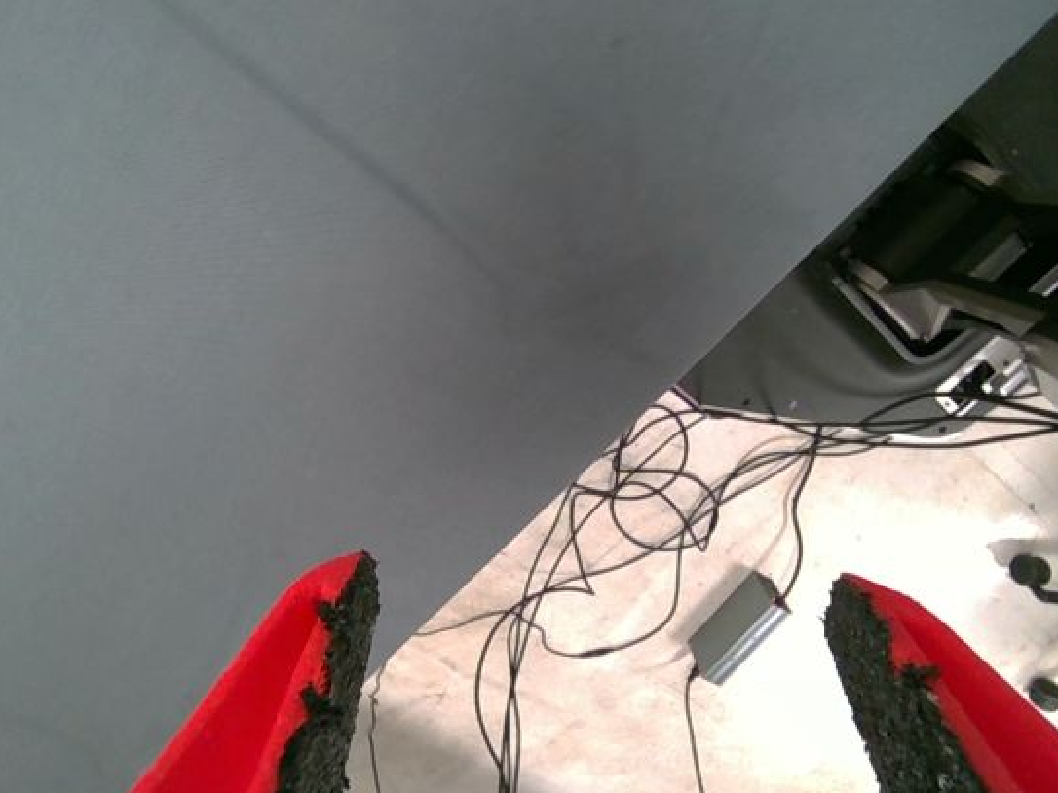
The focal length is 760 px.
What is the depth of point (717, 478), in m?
1.344
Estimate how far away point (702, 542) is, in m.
1.401
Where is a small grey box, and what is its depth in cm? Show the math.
Position in the image: (741, 630)
Edges: (696, 672), (775, 586)
Span in the image = √((775 - 696)² + (672 - 586)²) = 117 px
Actual span ≈ 23.1 cm
Depth = focal length · actual span / span in the image = 760 · 23.1 / 117 = 150.1 cm
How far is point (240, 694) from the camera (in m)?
0.069
